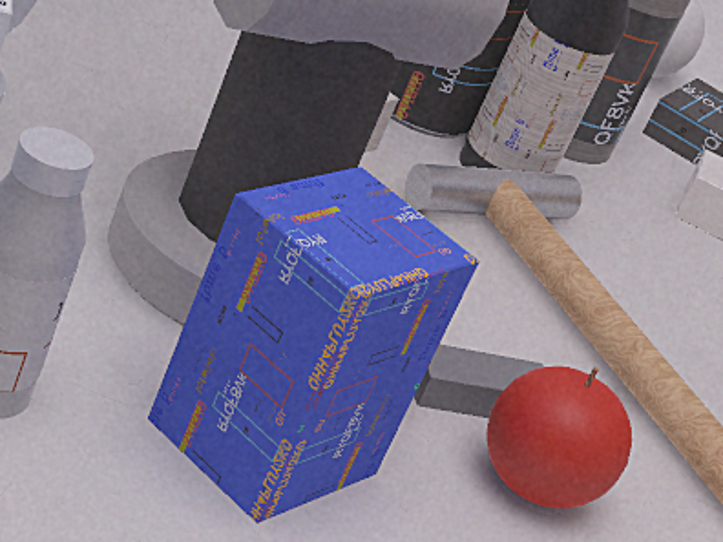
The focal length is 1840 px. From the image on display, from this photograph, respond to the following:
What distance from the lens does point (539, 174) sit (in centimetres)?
109.2

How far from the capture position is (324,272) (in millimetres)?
717

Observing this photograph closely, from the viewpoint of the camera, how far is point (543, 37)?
42.04 inches

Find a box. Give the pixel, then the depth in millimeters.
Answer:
(309,338), 728 millimeters

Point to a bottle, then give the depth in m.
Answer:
(13, 278), 0.722 m

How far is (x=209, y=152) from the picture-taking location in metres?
0.867

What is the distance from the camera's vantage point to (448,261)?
2.482ft

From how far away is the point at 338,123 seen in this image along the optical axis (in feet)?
2.757

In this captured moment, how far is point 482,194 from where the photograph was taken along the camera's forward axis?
106.0 centimetres

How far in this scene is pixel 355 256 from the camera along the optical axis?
0.732 meters

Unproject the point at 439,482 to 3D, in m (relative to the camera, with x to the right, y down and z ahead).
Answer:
(0.036, 0.097, 0.841)

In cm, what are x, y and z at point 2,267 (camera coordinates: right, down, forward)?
(-14.1, -0.1, 72.0)
